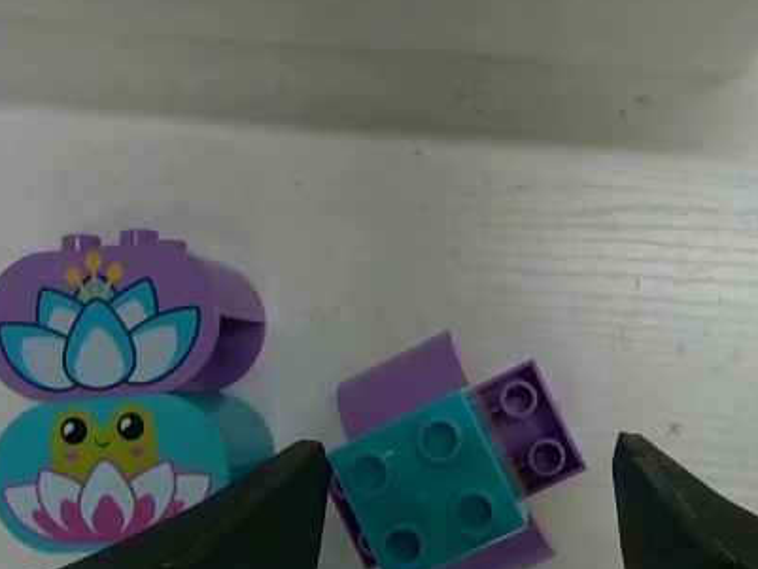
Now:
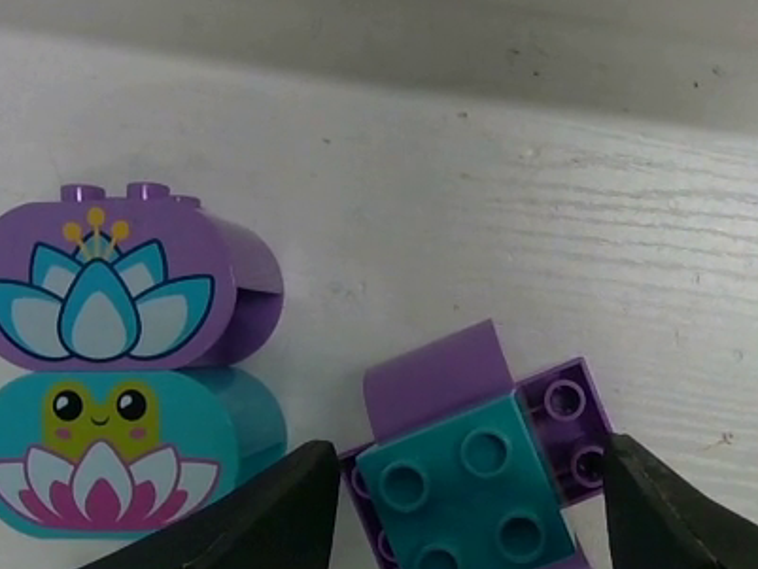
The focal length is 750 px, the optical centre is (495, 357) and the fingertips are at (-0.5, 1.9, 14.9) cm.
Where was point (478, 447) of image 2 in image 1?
[432, 436]
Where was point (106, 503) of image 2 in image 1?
[111, 517]
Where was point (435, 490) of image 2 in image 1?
[397, 476]
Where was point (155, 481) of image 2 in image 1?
[154, 493]
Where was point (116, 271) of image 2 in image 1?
[112, 308]
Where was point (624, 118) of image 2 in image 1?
[562, 146]
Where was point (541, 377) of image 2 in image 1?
[497, 379]
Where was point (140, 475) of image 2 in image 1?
[141, 489]
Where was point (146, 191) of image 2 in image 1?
[137, 237]
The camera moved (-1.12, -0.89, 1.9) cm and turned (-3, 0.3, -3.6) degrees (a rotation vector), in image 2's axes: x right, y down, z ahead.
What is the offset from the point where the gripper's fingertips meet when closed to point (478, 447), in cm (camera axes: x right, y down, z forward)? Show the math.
In image 1: (432, 436)
Lens distortion: small
Without the rotation = (432, 436) rotated by (3, -0.3, 3.6) degrees = (425, 392)
Disparity in y = 392 − 447 = -55 px
Pixels from centre = 392 − 357 = 35 px
Depth = (focal length × move down − pixels from centre × move ahead) ÷ disparity = (750 × (-0.89) − 35 × 1.9) ÷ (-55) = (-667.5 − 66.5) ÷ (-55) = -734 ÷ (-55) = 13.3 cm
Right of the camera = (x − centre x) × depth ÷ focal length = (478 − 495) × 13.3 ÷ 750 = -0.3 cm
Down from the camera = (y − centre y) × depth ÷ focal length = (447 − 357) × 13.3 ÷ 750 = 1.6 cm
From the fingertips = (right, down, depth) − fingertips = (-0.3, 1.6, 13.3) − (-0.5, 1.9, 14.9) = (0.2, -0.3, -1.6) cm
Would the fingertips close on that exact spot? maybe
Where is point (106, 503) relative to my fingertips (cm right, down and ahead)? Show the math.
In image 1: (111, 517)
Lens distortion: small
Without the rotation = (111, 517) rotated by (3, -0.3, 3.6) degrees = (101, 452)
Disparity in y = 452 − 503 = -51 px
Pixels from centre = 452 − 357 = 95 px
Depth = (focal length × move down − pixels from centre × move ahead) ÷ disparity = (750 × (-0.89) − 95 × 1.9) ÷ (-51) = (-667.5 − 180.5) ÷ (-51) = -848 ÷ (-51) = 16.6 cm
Right of the camera = (x − centre x) × depth ÷ focal length = (106 − 495) × 16.6 ÷ 750 = -8.6 cm
Down from the camera = (y − centre y) × depth ÷ focal length = (503 − 357) × 16.6 ÷ 750 = 3.2 cm
From the fingertips = (right, down, depth) − fingertips = (-8.6, 3.2, 16.6) − (-0.5, 1.9, 14.9) = (-8.1, 1.3, 1.7) cm
Would the fingertips close on that exact spot? no
